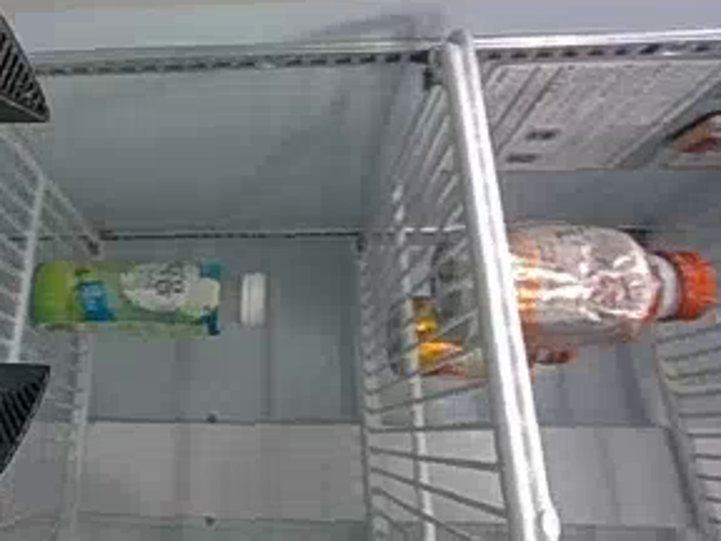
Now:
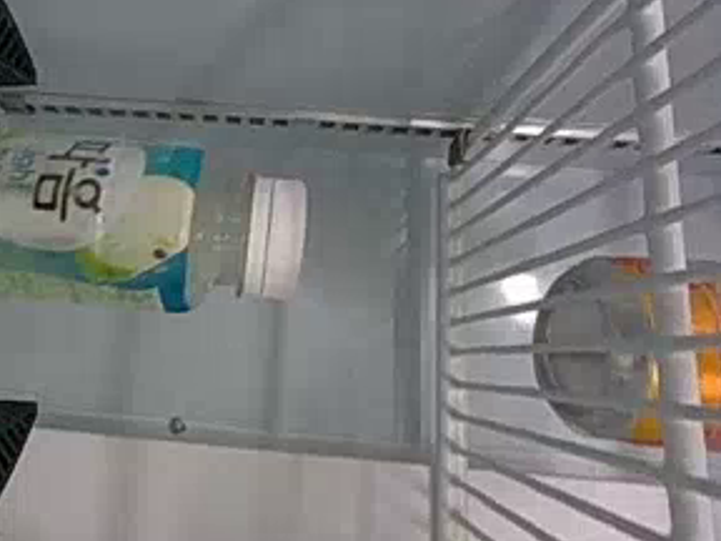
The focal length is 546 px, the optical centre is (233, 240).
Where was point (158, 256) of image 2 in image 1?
[206, 309]
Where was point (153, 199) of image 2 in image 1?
[203, 287]
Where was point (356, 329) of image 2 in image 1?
[315, 351]
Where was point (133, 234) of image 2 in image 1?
[196, 300]
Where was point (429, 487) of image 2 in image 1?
[360, 437]
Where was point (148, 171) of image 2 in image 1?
[200, 276]
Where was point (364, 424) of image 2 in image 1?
[324, 408]
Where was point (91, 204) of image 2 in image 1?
[180, 290]
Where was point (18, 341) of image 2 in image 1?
[114, 375]
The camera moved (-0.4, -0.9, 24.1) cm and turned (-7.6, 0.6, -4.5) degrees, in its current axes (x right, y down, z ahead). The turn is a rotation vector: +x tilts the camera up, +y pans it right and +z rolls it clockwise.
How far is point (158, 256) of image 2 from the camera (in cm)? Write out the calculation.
In image 1: (206, 309)
Lens distortion: small
Corrected for the turn = (206, 309) rotated by (7.6, -0.6, 4.5) degrees = (198, 234)
Shift in x = 198 - 158 = 40 px
Pixels from centre = 198 - 233 = -35 px
Depth = (focal length × move right - pixels from centre × move ahead) / shift = (546 × (-0.4) - (-35) × 24.1) / 40 = (-218.4 - (-843.5)) / 40 = 625.1 / 40 = 15.6 cm
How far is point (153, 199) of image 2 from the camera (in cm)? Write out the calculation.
In image 1: (203, 287)
Lens distortion: small
Corrected for the turn = (203, 287) rotated by (7.6, -0.6, 4.5) degrees = (197, 212)
Shift in x = 197 - 153 = 44 px
Pixels from centre = 197 - 233 = -36 px
Depth = (focal length × move right - pixels from centre × move ahead) / shift = (546 × (-0.4) - (-36) × 24.1) / 44 = (-218.4 - (-867.6)) / 44 = 649.2 / 44 = 14.8 cm
